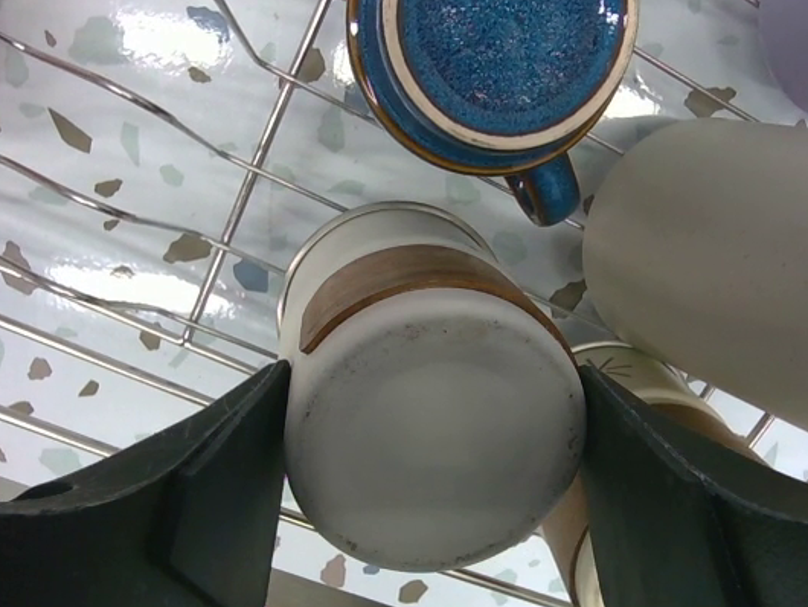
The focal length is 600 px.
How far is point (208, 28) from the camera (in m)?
0.208
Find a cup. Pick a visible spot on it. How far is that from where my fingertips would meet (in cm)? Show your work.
Where the fingertips would meet: pixel (434, 381), depth ≈ 14.9 cm
Cup: pixel (491, 41), depth ≈ 11.5 cm
Forward = object depth - fingertip depth = 11.5 - 14.9 = -3.4 cm
Right of the fingertips ≈ 1.1 cm
Down from the fingertips ≈ -7.0 cm
Straight-line distance = sqrt(forward^2 + right^2 + down^2) = sqrt((-3.4)^2 + 1.1^2 + (-7.0)^2) = 7.9 cm
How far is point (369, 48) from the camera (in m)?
0.119
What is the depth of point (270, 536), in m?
0.127
